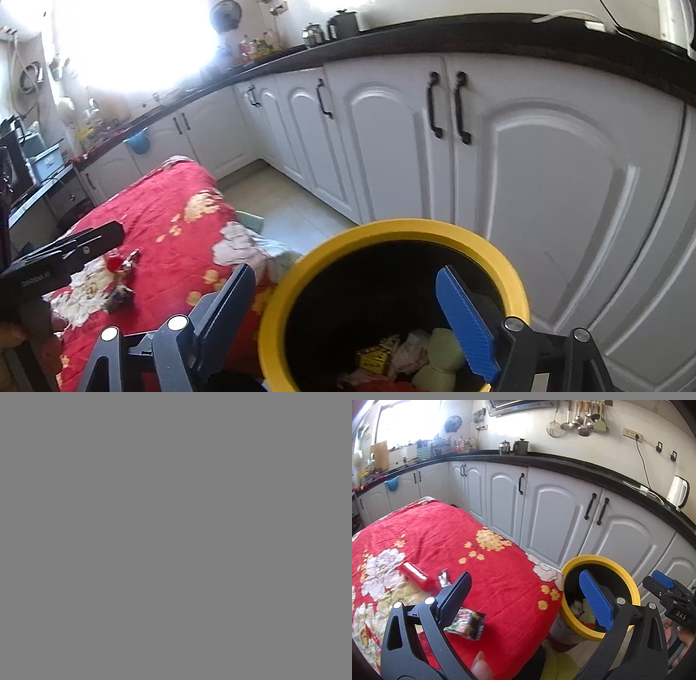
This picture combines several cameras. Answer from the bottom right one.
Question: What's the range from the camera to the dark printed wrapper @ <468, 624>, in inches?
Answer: 5.2 in.

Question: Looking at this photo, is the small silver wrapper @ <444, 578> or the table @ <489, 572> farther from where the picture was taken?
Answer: The table.

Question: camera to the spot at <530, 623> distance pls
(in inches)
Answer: 6.7 in.

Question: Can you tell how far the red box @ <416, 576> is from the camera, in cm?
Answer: 17.1 cm.

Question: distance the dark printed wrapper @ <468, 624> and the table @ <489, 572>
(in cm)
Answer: 11.5 cm.

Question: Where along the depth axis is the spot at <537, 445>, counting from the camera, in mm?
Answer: 1067 mm.

